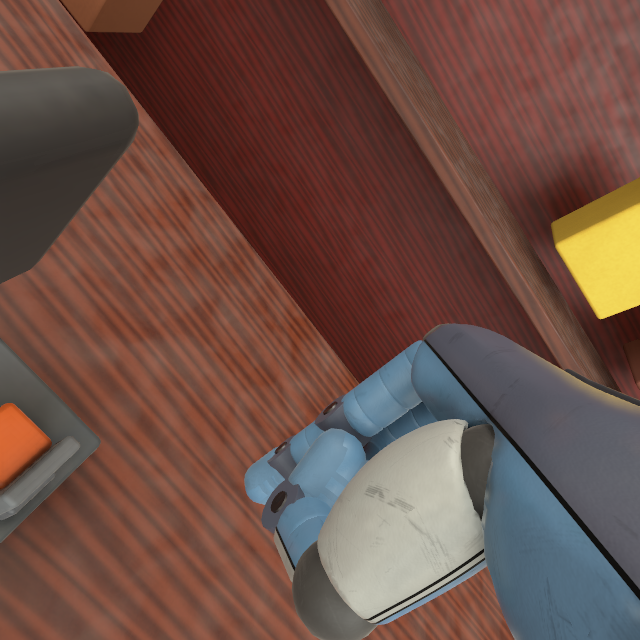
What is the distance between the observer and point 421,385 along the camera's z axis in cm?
10.4

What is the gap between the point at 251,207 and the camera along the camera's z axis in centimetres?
146.7

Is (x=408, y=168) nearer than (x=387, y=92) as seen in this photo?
No

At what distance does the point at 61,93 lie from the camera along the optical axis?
0.501 ft

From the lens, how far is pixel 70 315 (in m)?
0.39

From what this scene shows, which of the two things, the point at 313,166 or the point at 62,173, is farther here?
the point at 313,166

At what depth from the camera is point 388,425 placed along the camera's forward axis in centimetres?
14.2

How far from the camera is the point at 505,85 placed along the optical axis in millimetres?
1063

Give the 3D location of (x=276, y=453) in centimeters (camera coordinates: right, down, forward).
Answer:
(-1.3, 4.1, 14.0)

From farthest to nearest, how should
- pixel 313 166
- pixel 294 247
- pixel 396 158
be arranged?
pixel 294 247 > pixel 313 166 > pixel 396 158

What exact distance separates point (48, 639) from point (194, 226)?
0.41 meters

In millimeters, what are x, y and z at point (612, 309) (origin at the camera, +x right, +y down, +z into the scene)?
(604, -22, 932)

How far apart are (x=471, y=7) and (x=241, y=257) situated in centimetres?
87.1

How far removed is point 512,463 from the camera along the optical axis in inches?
2.63

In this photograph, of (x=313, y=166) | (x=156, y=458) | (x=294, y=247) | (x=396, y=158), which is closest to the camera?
(x=156, y=458)

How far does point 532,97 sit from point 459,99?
165mm

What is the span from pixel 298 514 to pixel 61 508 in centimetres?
30.0

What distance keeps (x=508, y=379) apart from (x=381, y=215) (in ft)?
4.24

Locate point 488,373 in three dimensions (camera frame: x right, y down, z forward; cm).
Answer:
(3.3, 1.0, 8.8)

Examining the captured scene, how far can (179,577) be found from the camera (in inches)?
14.46

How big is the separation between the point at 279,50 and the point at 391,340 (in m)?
0.92

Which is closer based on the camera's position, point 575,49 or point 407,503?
point 407,503

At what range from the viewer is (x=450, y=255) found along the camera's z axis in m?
1.31
